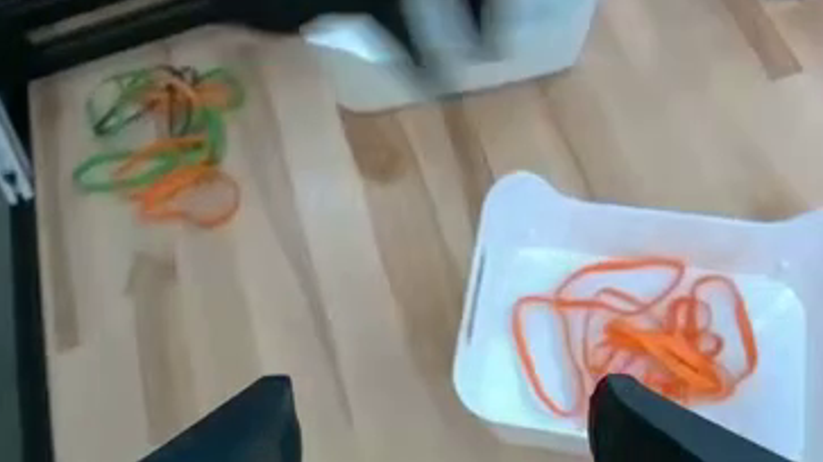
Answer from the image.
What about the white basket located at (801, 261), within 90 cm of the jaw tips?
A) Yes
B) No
A
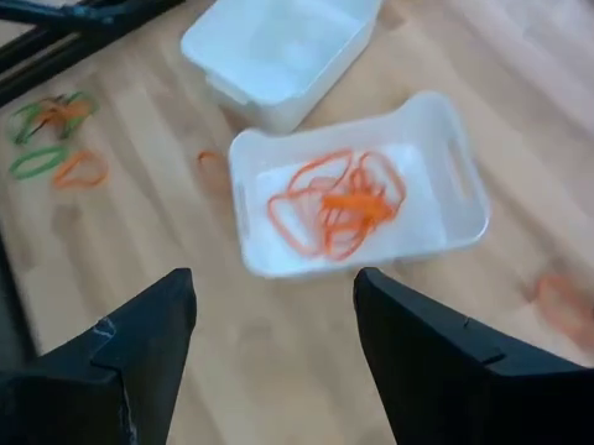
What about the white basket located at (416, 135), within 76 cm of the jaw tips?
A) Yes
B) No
A
